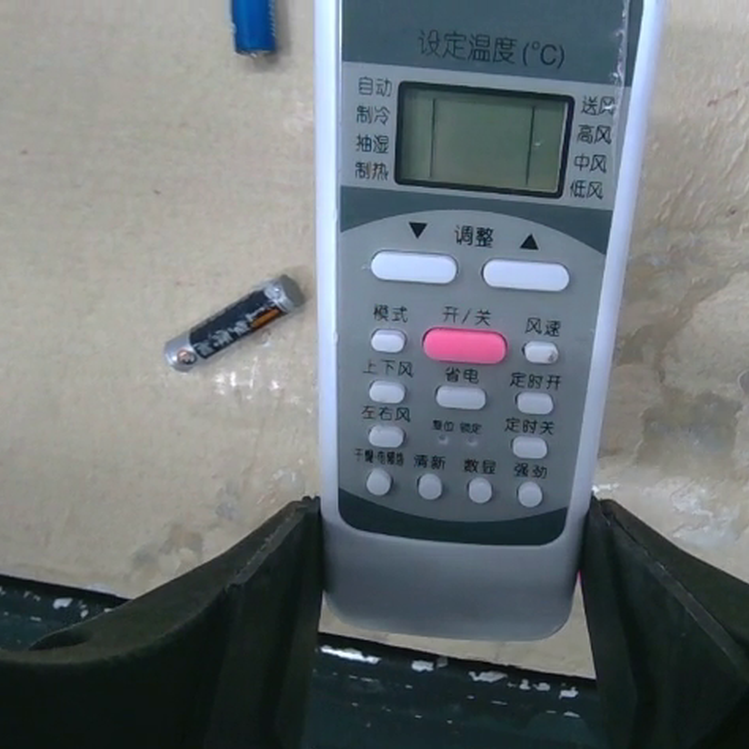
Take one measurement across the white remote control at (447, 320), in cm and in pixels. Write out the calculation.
Actual size ~ 5.2 cm
Endpoints: (318, 320), (618, 320)
Size in pixels = 618 - 318 = 300 px
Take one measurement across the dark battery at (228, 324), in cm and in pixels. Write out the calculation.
Actual size ~ 4.4 cm
Endpoints: (166, 359), (298, 286)
Size in pixels = sqrt((298 - 166)**2 + (359 - 286)**2) = 151 px
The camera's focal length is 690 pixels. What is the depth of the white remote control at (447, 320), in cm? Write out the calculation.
Distance from the camera = focal length * actual size / size in pixels = 690 * 5.2 / 300 = 12.0 cm
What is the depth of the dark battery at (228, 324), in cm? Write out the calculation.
Distance from the camera = focal length * actual size / size in pixels = 690 * 4.4 / 151 = 20.1 cm
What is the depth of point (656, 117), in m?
0.165
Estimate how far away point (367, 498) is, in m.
0.130
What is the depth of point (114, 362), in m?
0.206
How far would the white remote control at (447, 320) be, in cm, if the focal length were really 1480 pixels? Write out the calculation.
Distance from the camera = focal length * actual size / size in pixels = 1480 * 5.2 / 300 = 25.7 cm
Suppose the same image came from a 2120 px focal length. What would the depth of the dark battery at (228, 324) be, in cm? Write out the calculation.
Distance from the camera = focal length * actual size / size in pixels = 2120 * 4.4 / 151 = 61.8 cm
